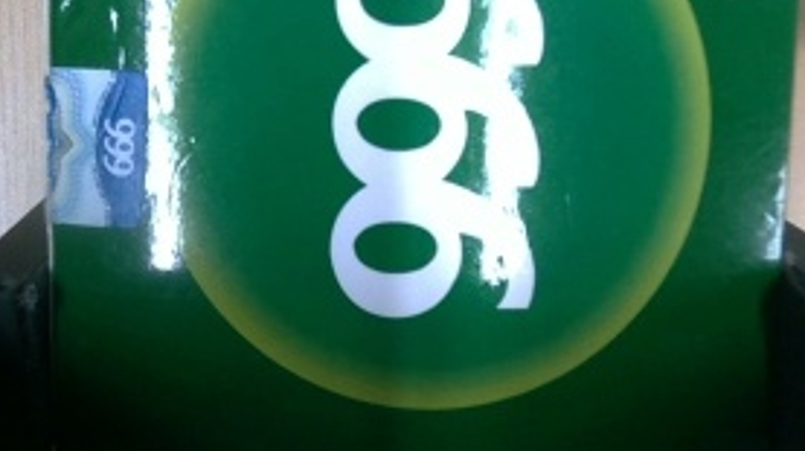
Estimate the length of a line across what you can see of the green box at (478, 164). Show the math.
Real size: about 6.7 cm
Opposite edges: (50, 164), (783, 164)
Size in pixels = 783 - 50 = 733 px
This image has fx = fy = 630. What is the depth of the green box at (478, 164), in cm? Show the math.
Distance from the camera = focal length * real size / size in pixels = 630 * 6.7 / 733 = 5.8 cm
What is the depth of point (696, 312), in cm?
5.9
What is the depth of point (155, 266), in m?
0.06
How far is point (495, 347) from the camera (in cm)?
5.8
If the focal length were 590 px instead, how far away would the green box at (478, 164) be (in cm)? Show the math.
Distance from the camera = focal length * real size / size in pixels = 590 * 6.7 / 733 = 5.4 cm
